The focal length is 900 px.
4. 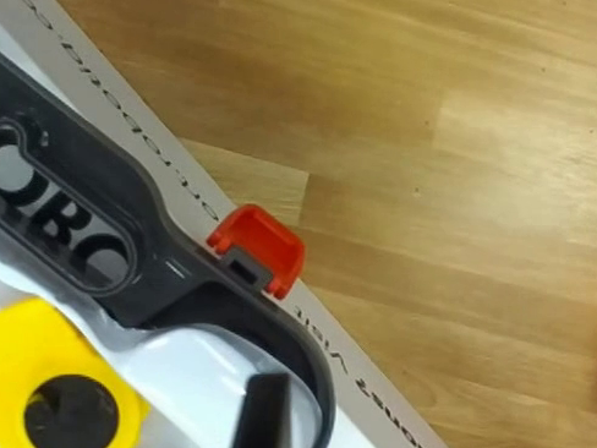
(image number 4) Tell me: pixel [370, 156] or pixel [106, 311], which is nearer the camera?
pixel [106, 311]
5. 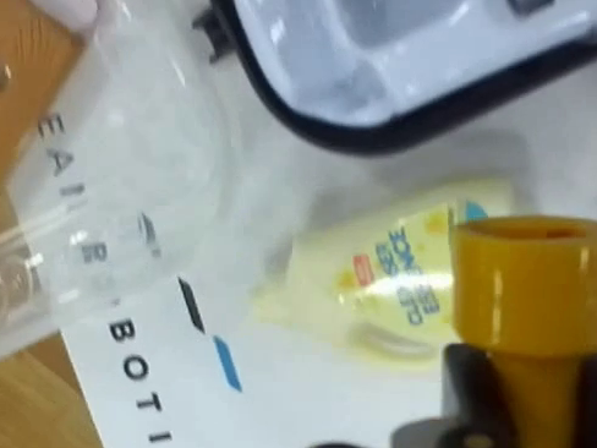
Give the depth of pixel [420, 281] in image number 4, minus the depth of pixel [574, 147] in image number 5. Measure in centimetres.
14.8
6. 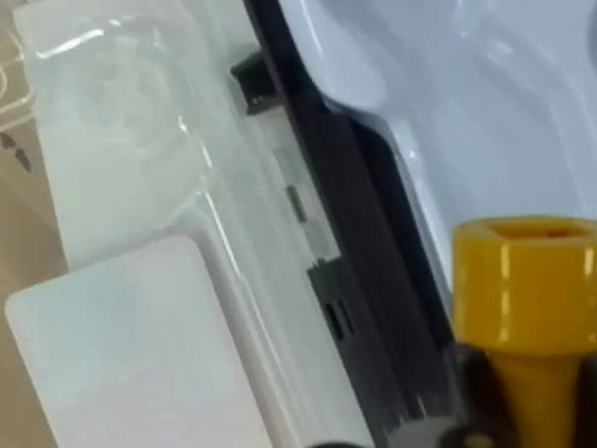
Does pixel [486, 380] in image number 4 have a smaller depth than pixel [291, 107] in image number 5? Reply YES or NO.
NO.
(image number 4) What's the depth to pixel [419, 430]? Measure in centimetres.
42.1
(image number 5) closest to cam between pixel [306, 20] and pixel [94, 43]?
pixel [306, 20]
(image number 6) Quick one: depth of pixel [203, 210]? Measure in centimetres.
27.9
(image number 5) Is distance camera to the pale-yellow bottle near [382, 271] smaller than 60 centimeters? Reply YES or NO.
YES.
